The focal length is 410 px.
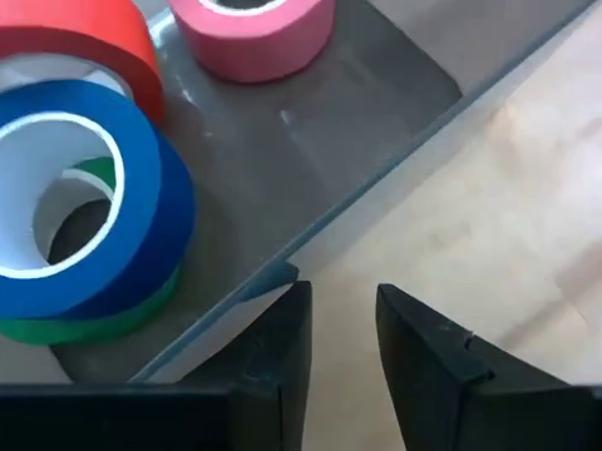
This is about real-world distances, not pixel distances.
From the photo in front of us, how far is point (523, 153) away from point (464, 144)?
0.081 ft

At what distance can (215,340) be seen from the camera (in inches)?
5.72

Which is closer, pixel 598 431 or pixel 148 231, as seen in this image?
pixel 598 431

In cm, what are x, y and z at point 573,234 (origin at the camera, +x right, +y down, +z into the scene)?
(10.9, 0.4, 15.9)

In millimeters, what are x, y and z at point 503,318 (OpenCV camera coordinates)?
(77, 36, 153)

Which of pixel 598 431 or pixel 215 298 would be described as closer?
pixel 598 431

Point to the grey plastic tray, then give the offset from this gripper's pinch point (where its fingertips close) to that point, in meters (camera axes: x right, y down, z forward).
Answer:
(316, 138), offset (-0.005, -0.057, 0.062)

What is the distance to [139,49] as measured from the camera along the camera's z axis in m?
0.13

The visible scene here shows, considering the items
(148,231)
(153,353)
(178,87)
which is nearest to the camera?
(148,231)

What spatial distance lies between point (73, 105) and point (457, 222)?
13.9cm

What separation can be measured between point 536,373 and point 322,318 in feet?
0.32

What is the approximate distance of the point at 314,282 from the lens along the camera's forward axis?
0.16m

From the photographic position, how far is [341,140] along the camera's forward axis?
17.0 centimetres

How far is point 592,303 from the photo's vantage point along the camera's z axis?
0.502ft

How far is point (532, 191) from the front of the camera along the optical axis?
16.4 centimetres

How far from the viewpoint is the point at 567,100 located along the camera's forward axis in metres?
0.17

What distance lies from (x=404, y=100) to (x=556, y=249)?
0.283 feet

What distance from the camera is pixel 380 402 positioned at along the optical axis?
147 millimetres
